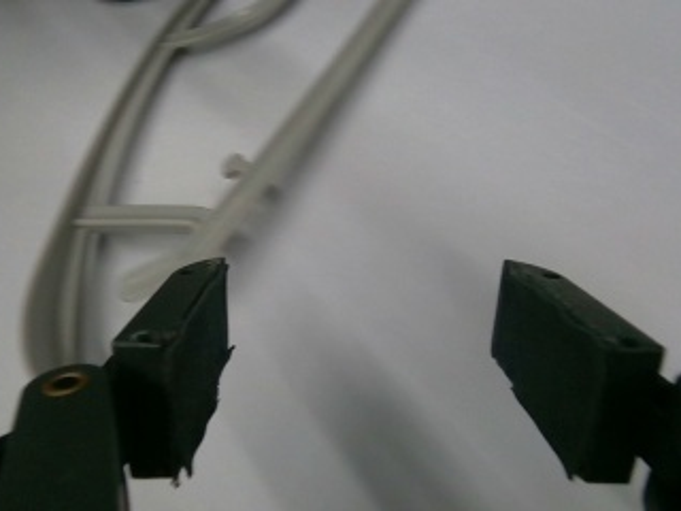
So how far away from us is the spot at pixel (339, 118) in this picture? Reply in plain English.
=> It's roughly 19.7 cm from the lens.
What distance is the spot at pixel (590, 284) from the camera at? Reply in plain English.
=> Around 15.6 cm.
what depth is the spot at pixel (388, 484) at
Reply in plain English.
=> I'd say 12.9 cm.
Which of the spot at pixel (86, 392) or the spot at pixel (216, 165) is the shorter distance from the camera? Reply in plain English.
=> The spot at pixel (86, 392) is closest.
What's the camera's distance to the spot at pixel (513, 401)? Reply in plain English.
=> 13.9 cm, roughly.
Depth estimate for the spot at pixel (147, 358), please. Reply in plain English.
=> 6.4 cm or so.
